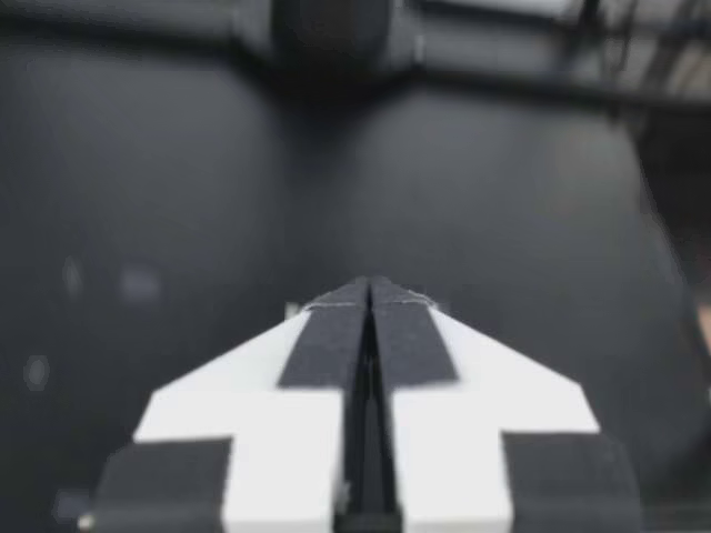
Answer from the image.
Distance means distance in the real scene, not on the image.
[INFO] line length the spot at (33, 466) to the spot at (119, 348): 9.1 centimetres
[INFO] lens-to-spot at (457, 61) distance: 77.8 centimetres
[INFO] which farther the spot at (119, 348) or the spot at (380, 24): the spot at (380, 24)
